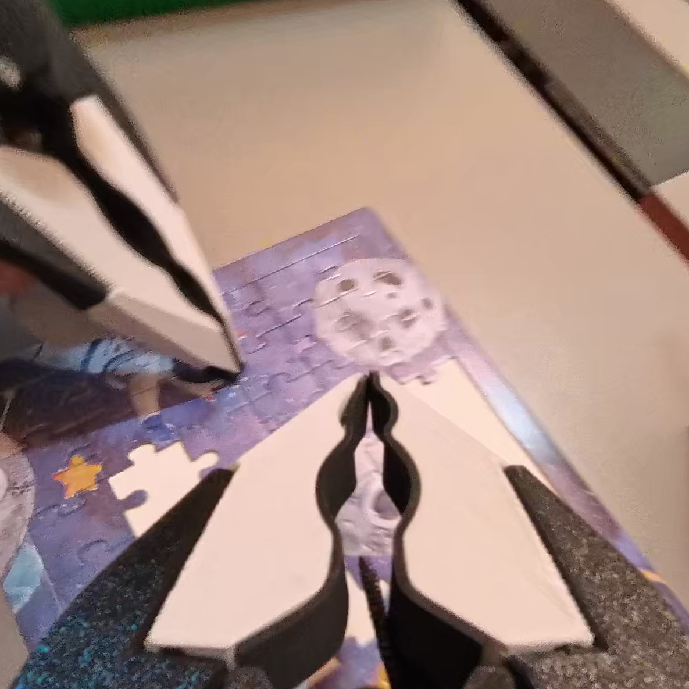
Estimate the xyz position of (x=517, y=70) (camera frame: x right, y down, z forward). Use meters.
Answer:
(0.119, -0.179, 0.352)

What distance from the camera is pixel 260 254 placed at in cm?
24.6

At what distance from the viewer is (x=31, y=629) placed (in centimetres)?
15.7

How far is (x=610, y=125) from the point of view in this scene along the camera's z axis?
1.026ft

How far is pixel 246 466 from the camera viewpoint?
0.310ft

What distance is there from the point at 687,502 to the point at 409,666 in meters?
0.143

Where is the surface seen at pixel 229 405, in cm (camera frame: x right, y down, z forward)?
(-4.9, 2.9, 20.4)

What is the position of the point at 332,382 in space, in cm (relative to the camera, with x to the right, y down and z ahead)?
(-0.5, 2.0, 21.3)

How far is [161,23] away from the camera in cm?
32.8

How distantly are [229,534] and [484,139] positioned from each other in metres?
0.285

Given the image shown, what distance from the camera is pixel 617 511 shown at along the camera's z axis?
7.37 inches

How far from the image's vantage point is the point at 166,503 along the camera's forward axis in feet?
0.597

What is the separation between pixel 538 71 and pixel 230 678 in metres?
0.387

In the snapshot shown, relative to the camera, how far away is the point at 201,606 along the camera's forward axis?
0.064 metres

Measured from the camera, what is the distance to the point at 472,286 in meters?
0.244
